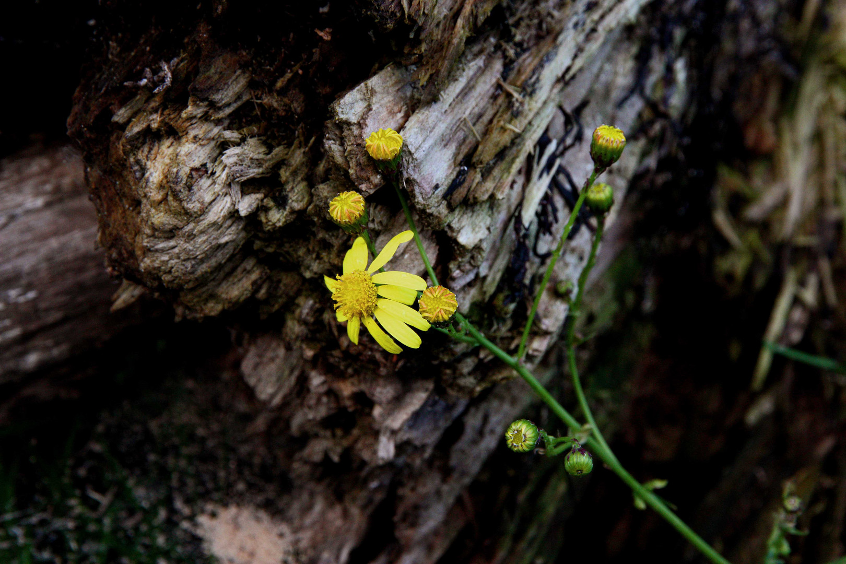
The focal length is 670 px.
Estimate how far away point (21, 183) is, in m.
0.155
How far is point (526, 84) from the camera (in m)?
0.134
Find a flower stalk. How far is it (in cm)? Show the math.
Location: (556, 259)
Edge pixels: (517, 356), (595, 168)
Apparent size = sqrt((595 - 517)^2 + (356 - 168)^2) = 204 px
True size ≈ 3.6 cm
Depth = focal length * true size / apparent size = 670 * 3.6 / 204 = 11.8 cm
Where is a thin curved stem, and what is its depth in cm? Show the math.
Location: (572, 334)
Edge pixels: (597, 441), (599, 215)
Apparent size = sqrt((599 - 597)^2 + (441 - 215)^2) = 226 px
True size ≈ 4.4 cm
Depth = focal length * true size / apparent size = 670 * 4.4 / 226 = 13.0 cm
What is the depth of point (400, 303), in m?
0.116
